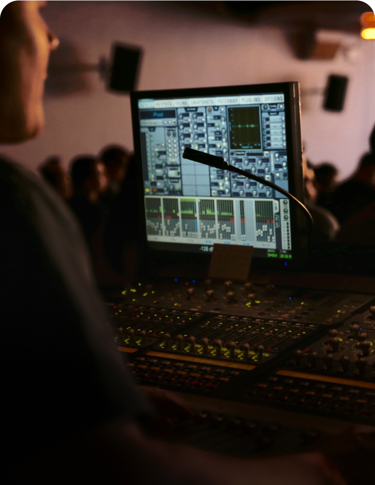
Q: Compare the mixing console @ <250, 302> with pixel <275, 372>: which one is closer to the camera? Use a full sentence.
A: Looking at the mixing console @ <250, 302> and pixel <275, 372>, what sits nearer the lens is pixel <275, 372>.
Q: Would the computer monitor @ <216, 191> be farther from the viewpoint than pixel <15, 388>?
A: yes
Q: Which has more distance from the camera: pixel <272, 238> or pixel <239, 404>? Use a full sentence.
A: Comparing pixel <272, 238> and pixel <239, 404>, the more distant object is pixel <272, 238>.
Q: Tell me the distance between the camera and the gooseneck microphone @ <237, 170>. Use a full sentence.
A: Looking through the camera, the gooseneck microphone @ <237, 170> is about 1.43 m away.
Q: What's the range from the camera to the paper note on desk @ <230, 262>? Use a full sentence.
A: The paper note on desk @ <230, 262> has a depth from the camera of 1.59 m.
Q: Measure the straight-line distance from the paper note on desk @ <230, 262> to the gooseneck microphone @ <237, 170>. Use a full sentence.
A: A straight line from the paper note on desk @ <230, 262> to the gooseneck microphone @ <237, 170> would be 0.22 m long.
